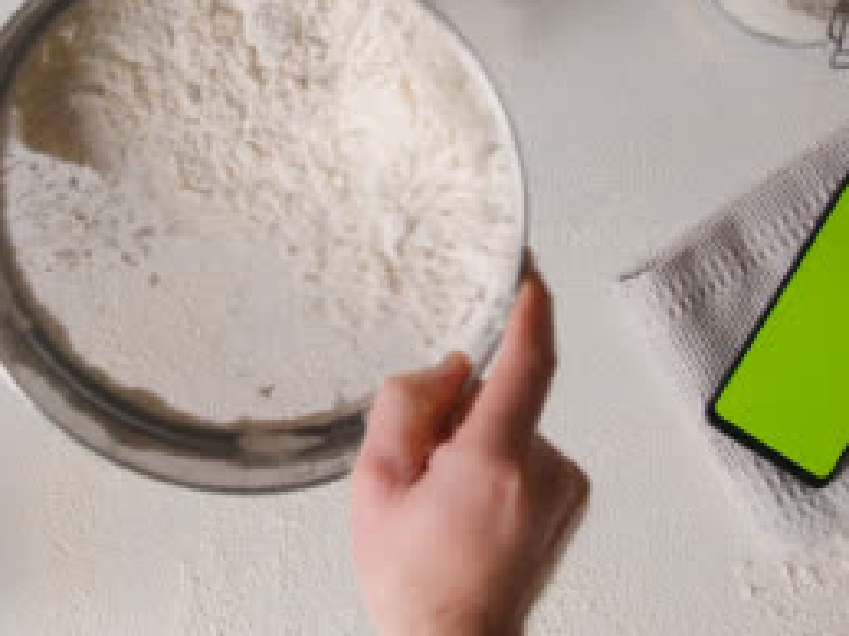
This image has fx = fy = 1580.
depth from camera for the smartphone near 844,319
I need it in cm.
Answer: 78.3
Tell me the distance between the white flour in sieve near 257,181 and the smartphone near 844,319. I need it in cm.
Answer: 30.9
Find the distance between the white flour in sieve near 257,181 and the camera. I need it in cm.
Answer: 66.9
